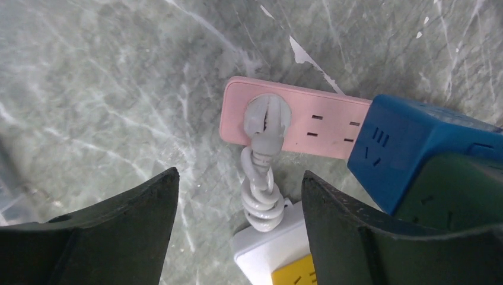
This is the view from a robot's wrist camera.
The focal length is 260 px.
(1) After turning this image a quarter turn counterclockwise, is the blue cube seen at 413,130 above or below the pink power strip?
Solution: above
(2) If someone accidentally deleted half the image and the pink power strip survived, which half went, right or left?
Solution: left
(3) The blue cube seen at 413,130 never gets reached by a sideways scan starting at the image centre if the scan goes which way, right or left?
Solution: left
